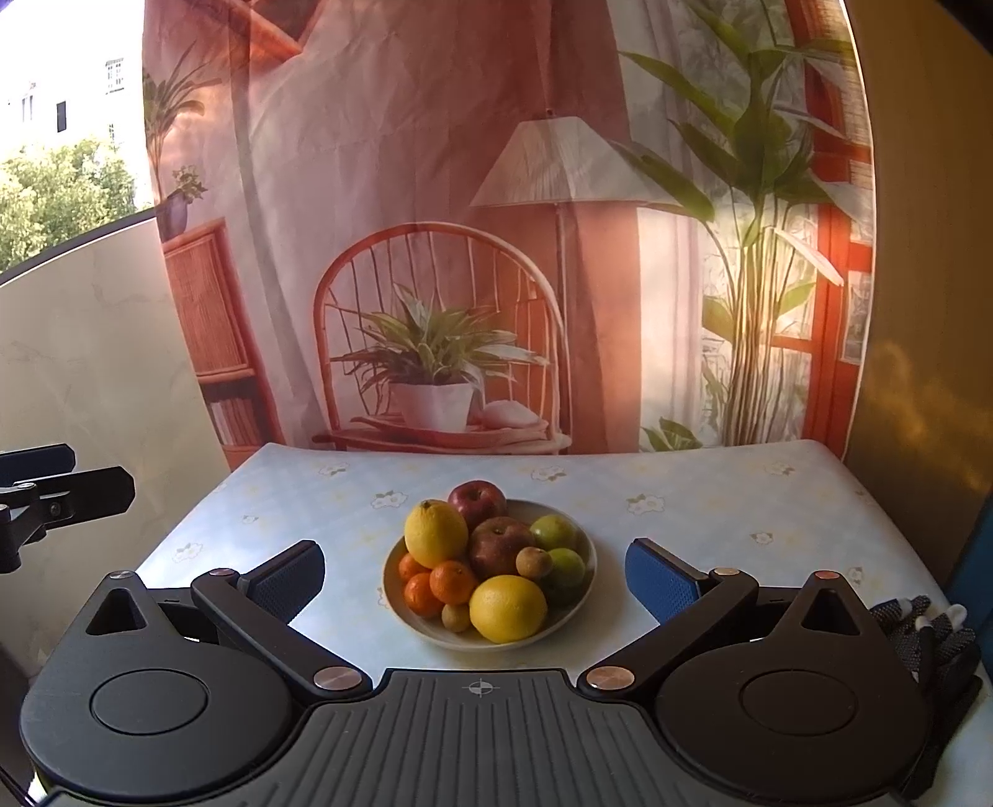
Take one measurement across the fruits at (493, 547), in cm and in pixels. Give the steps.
Physical span ≈ 5.9 cm
Edges: (468, 551), (537, 541)
Apparent span = √((537 − 468)² + (551 − 541)²) = 70 px
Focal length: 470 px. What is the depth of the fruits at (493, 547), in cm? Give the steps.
Distance from the camera = focal length × physical span ÷ apparent span = 470 × 5.9 ÷ 70 = 39.6 cm
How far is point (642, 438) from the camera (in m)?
0.705
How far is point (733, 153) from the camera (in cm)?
46.6
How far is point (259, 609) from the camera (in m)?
0.073
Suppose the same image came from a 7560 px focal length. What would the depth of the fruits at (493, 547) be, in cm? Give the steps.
Distance from the camera = focal length × physical span ÷ apparent span = 7560 × 5.9 ÷ 70 = 637.2 cm
